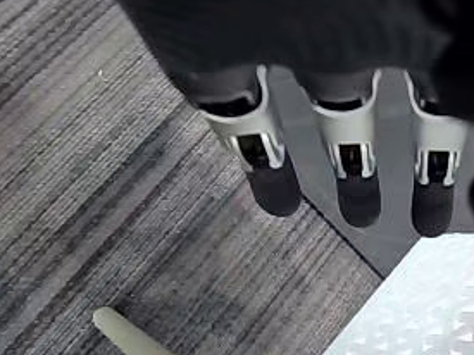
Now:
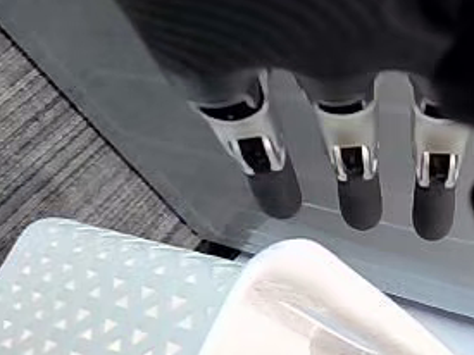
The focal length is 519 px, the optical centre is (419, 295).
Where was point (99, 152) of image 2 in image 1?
[333, 254]
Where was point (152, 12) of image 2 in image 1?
on the gripper
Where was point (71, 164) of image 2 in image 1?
[315, 267]
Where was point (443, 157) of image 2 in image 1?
on the gripper
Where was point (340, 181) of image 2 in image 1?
on the gripper
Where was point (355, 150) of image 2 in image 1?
on the gripper
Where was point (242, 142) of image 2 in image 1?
on the gripper
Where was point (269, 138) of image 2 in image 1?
on the gripper
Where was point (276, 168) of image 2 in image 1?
on the gripper
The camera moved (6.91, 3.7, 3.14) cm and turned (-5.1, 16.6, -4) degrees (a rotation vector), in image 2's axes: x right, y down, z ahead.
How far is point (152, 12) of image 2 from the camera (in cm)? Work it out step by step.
Same point in image 1: it moves with the camera, so can't triangulate
Depth by eye ≈ 6.6 cm
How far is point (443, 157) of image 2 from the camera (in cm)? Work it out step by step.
Same point in image 1: it moves with the camera, so can't triangulate
Depth by eye ≈ 14.4 cm
